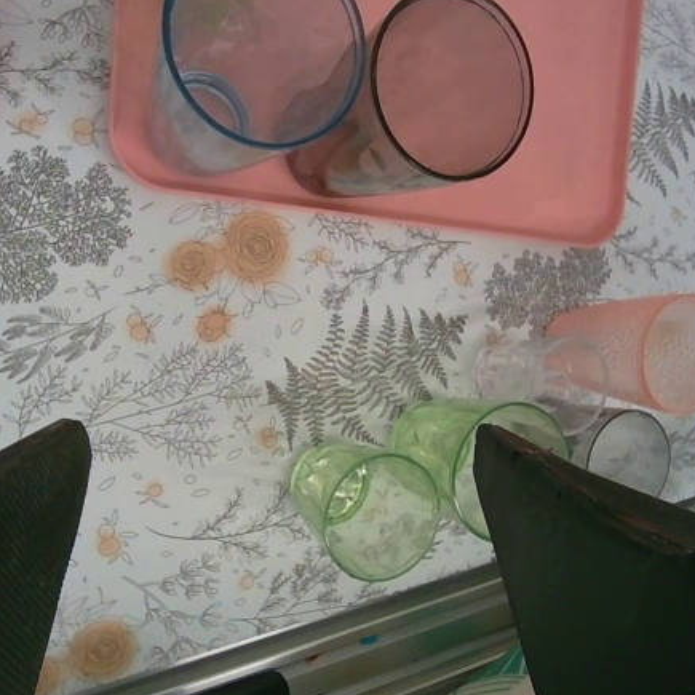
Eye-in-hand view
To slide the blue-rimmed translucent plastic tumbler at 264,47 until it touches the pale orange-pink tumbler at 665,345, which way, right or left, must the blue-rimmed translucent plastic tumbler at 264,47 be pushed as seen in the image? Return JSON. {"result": "right"}
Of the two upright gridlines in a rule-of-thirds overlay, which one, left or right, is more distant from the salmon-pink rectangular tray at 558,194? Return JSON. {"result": "left"}
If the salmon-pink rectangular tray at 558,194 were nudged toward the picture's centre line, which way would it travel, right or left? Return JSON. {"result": "left"}
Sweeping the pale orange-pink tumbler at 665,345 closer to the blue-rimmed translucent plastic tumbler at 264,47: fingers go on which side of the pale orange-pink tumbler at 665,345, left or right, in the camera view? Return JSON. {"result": "right"}
